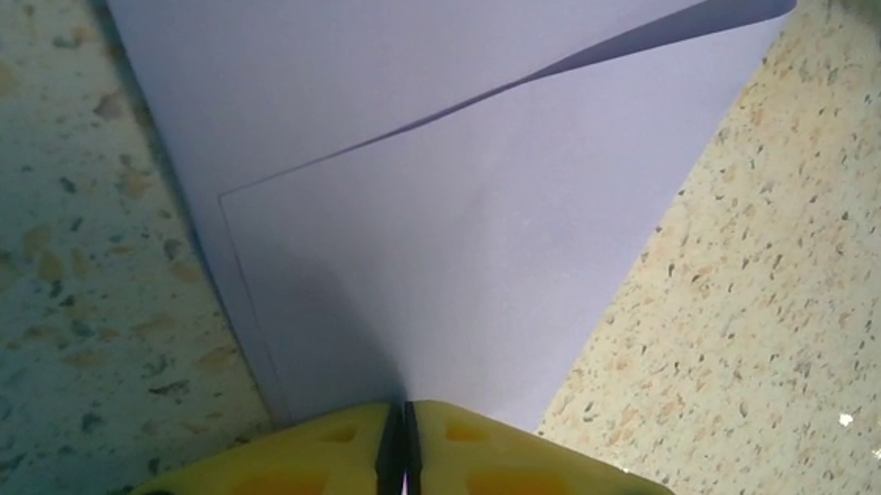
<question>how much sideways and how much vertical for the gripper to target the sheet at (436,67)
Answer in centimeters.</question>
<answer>0.4 to the right, 5.3 up</answer>
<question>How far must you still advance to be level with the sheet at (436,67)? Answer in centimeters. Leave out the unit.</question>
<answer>1.1</answer>
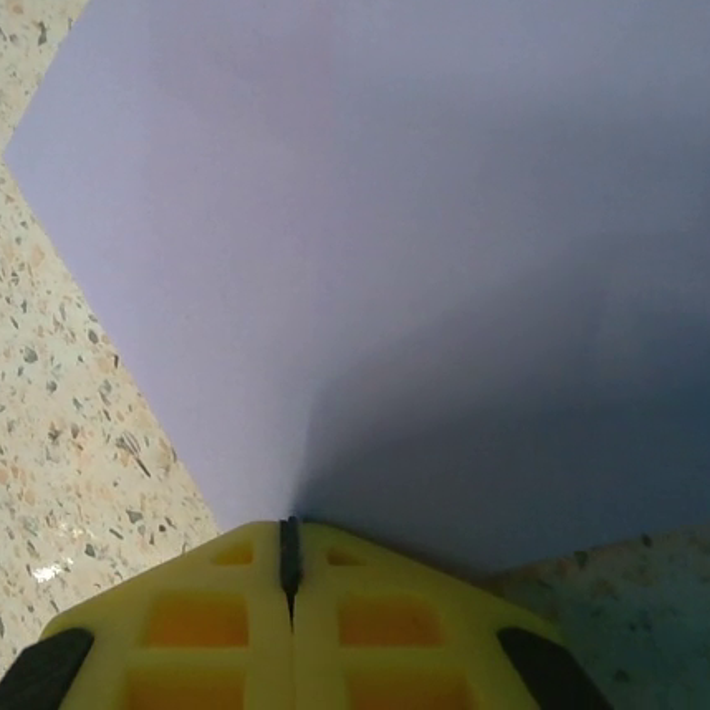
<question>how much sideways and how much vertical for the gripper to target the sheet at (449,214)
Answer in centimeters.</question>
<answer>1.8 to the right, 5.0 up</answer>
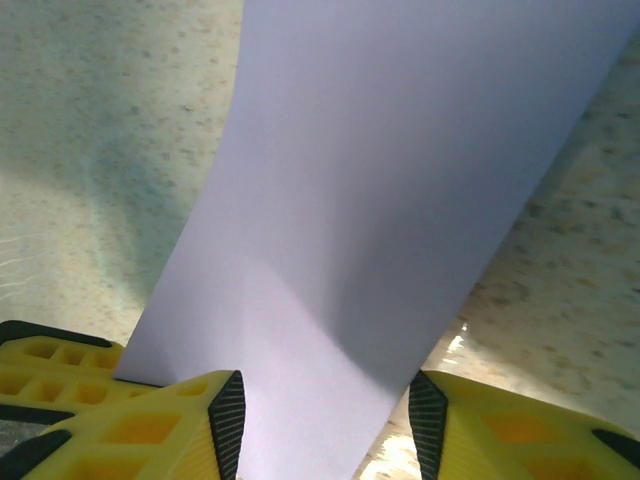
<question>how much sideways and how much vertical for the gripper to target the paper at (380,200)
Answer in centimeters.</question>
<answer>1.5 to the right, 3.5 up</answer>
